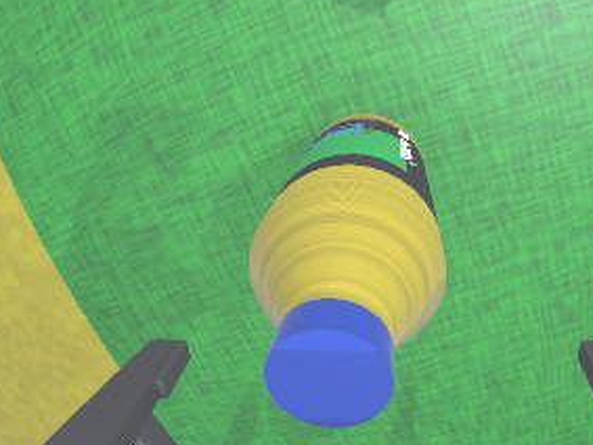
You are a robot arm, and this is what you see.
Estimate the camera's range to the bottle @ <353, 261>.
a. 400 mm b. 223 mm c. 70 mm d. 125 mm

d. 125 mm

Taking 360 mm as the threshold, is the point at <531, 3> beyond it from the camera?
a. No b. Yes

a. No

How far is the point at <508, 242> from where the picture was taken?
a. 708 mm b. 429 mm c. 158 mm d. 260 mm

d. 260 mm

